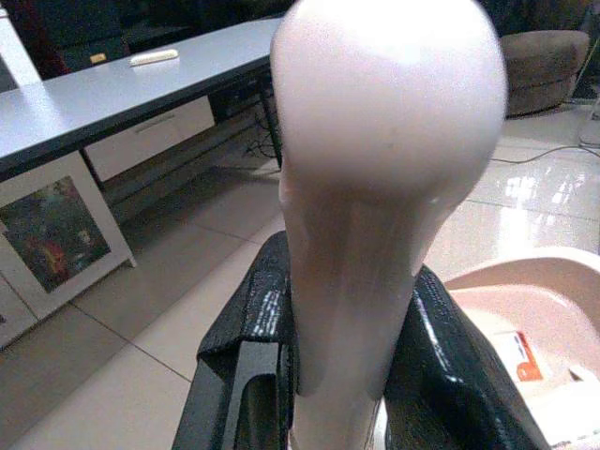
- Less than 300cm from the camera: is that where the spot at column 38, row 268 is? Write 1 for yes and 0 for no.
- 1
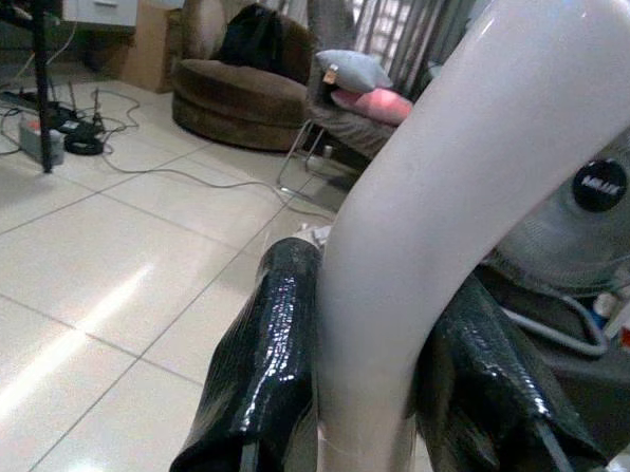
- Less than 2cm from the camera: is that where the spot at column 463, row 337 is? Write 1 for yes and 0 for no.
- 0
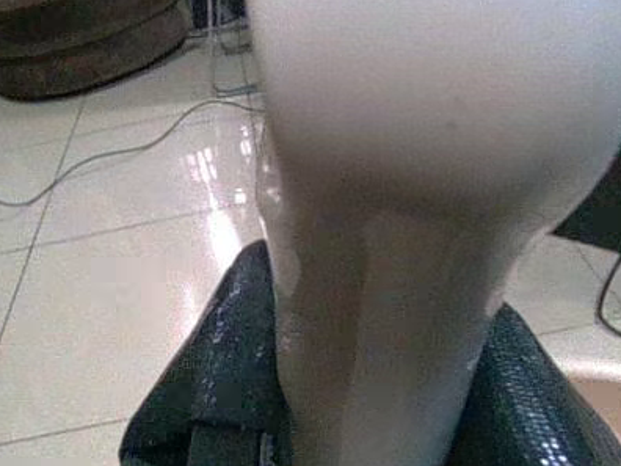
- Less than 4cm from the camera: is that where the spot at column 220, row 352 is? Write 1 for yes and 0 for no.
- 0
